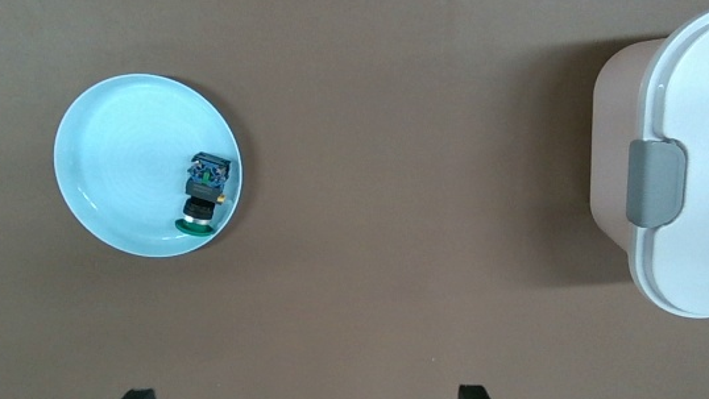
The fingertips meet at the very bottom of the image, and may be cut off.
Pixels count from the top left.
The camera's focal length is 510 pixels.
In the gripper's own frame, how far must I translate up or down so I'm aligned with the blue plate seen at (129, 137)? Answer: up 9.7 centimeters
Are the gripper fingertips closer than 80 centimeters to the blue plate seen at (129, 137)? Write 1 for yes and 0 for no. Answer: 1
